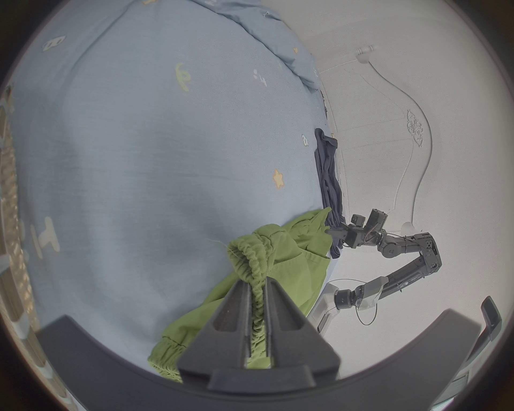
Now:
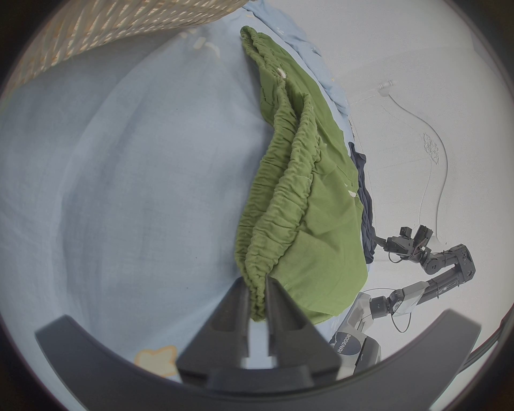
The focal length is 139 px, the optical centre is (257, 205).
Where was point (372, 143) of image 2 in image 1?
[347, 118]
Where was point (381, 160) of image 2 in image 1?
[356, 138]
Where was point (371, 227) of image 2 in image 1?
[341, 218]
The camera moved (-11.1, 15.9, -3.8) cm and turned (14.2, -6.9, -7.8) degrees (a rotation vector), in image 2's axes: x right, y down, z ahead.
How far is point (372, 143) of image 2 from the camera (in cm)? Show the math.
In image 1: (347, 118)
Lens distortion: too large to triangulate
Depth by eye ≈ 79.0 cm
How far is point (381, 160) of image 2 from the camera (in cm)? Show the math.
In image 1: (356, 138)
Lens distortion: too large to triangulate
Depth by eye ≈ 73.9 cm
